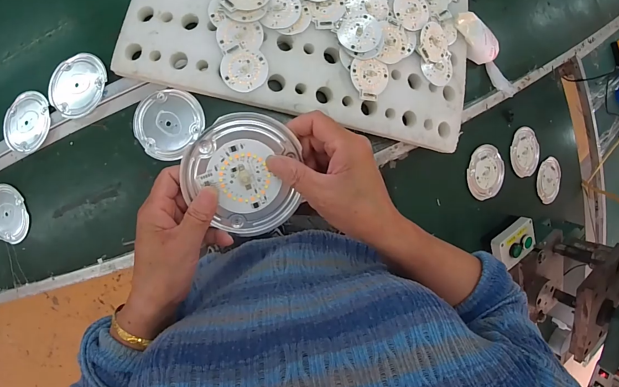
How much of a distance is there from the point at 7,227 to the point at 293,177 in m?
0.540

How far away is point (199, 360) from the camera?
20.2 centimetres

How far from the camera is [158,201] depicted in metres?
0.260

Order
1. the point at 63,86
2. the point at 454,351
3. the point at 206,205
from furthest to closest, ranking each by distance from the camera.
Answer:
the point at 63,86, the point at 206,205, the point at 454,351

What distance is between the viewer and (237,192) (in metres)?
0.293

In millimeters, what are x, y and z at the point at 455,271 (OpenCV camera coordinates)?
(145, 80, 309)

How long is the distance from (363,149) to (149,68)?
329 millimetres

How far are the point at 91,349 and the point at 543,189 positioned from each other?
2.971 feet

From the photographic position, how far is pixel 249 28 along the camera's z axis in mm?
427

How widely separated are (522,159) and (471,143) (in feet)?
0.550

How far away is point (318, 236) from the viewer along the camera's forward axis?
36.6cm

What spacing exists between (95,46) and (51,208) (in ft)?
0.926

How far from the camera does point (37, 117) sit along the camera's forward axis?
41.1cm

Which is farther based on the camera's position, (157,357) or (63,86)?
(63,86)

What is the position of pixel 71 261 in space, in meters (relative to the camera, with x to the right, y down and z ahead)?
(-0.391, 0.134, 0.467)

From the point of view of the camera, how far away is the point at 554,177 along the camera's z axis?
700mm

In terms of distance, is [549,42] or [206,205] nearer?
[206,205]

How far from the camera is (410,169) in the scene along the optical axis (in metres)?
0.598

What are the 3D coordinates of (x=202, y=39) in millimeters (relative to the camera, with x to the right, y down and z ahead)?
(-145, -213, 421)

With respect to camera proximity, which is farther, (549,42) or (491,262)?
(549,42)

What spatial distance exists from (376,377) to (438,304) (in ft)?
0.262

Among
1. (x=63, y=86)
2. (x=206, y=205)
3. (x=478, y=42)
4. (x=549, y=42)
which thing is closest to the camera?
(x=206, y=205)

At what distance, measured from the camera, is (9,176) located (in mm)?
419
